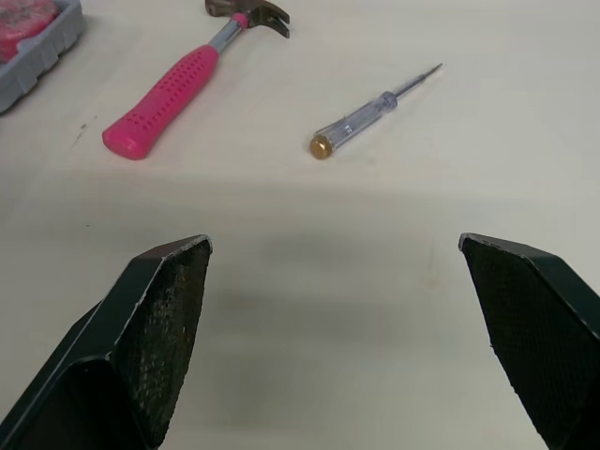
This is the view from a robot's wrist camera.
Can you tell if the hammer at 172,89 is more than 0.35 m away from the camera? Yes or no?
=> no
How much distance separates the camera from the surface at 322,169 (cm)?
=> 20.0 cm
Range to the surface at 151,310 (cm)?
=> 6.4 cm
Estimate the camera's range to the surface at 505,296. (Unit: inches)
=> 3.1 in
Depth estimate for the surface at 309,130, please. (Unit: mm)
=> 217 mm
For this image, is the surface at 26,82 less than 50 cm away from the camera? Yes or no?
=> yes
